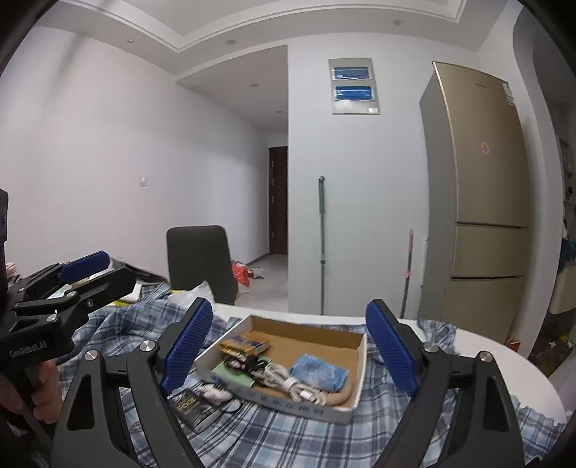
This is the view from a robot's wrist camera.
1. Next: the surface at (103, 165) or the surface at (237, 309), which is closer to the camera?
the surface at (237, 309)
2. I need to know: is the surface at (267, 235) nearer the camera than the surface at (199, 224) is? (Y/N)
N
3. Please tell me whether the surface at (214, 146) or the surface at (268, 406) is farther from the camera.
the surface at (214, 146)
